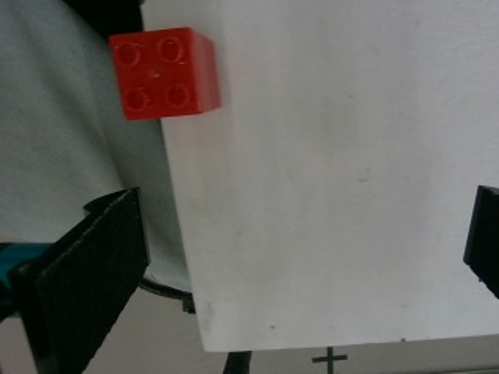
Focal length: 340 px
From the lens, the brick located at 166,74 is about 12.5 cm away.
The estimated width of the brick located at 166,74 is 4.2 cm.
